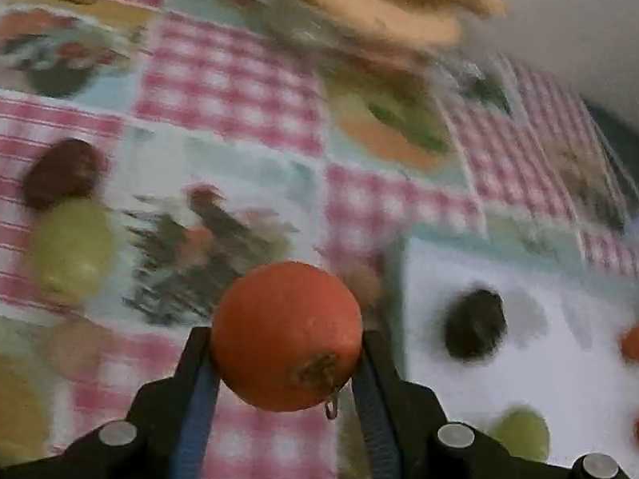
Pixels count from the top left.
the on-screen vertical direction for getting the dark brown fruit at (69, 171) to the orange-red fruit at (286, 326) is down
The orange-red fruit at (286, 326), as compared with the dark brown fruit at (69, 171), is found further to the right in the image.
Judged by distance to the camera, the orange-red fruit at (286, 326) versus the dark brown fruit at (69, 171) is closer.
